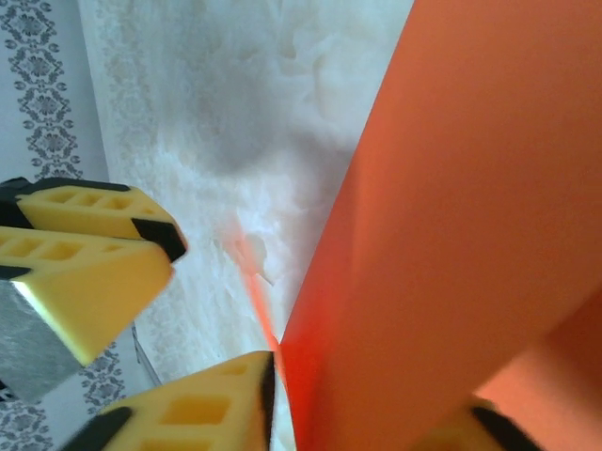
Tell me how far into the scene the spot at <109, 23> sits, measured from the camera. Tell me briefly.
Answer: Measured from the camera, the spot at <109, 23> is 40.6 cm away.
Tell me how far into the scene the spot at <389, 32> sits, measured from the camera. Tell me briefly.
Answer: Measured from the camera, the spot at <389, 32> is 10.6 cm away.
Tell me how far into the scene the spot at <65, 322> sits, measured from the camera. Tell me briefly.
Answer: Measured from the camera, the spot at <65, 322> is 10.6 cm away.
